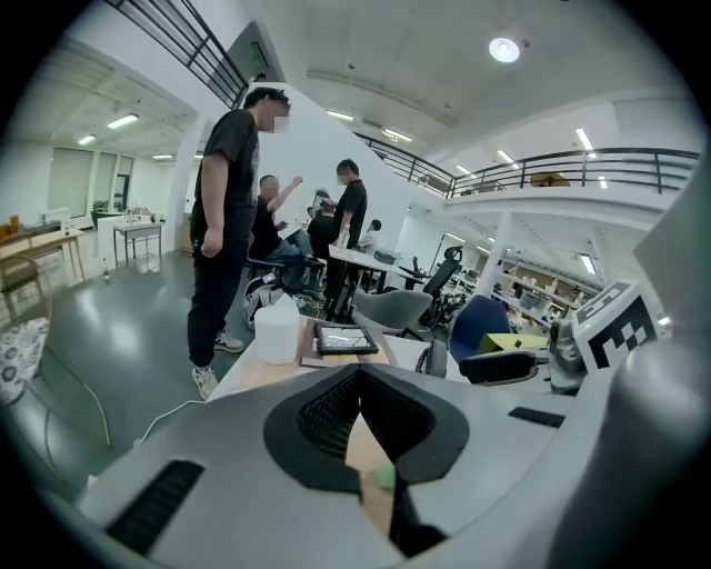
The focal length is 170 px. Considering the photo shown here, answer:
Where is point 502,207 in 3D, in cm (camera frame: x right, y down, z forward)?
(315.1, -163.9, 276.7)

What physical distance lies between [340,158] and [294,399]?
3.465 m

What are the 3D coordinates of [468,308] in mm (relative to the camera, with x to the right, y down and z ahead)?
(784, 181, 1051)

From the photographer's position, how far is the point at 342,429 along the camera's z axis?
0.079m

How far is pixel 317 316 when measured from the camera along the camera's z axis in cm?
167.0

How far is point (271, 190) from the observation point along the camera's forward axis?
143.6 cm

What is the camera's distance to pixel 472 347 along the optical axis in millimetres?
1035

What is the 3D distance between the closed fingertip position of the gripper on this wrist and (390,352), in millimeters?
356

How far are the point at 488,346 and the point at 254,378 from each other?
0.829m

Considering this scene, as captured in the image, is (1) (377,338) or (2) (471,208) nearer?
(1) (377,338)

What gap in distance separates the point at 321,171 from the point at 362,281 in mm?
2100

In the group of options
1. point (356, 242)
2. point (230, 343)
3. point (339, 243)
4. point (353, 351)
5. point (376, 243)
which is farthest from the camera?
point (376, 243)

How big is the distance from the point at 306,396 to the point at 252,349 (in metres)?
0.356

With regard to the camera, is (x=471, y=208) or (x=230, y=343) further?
(x=471, y=208)

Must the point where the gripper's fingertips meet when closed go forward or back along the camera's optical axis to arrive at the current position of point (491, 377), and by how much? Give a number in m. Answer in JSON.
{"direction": "forward", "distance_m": 0.047}

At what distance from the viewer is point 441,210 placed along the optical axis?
483.4cm

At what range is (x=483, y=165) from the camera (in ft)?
11.562

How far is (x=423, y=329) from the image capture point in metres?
2.117

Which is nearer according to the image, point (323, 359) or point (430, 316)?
point (323, 359)

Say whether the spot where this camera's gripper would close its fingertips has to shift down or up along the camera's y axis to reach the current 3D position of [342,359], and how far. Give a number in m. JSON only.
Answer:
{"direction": "down", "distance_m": 0.121}

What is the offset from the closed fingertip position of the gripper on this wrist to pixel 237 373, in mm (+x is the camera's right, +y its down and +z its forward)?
(-239, 123, 150)

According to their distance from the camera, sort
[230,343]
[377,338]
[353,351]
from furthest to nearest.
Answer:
[230,343] → [377,338] → [353,351]

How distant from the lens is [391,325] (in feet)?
3.006

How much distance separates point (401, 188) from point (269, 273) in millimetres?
3036

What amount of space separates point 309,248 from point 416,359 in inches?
69.75

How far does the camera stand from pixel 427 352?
1.593 ft

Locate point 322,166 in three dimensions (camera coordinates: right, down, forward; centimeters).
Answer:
(-61.1, -208.7, 261.1)
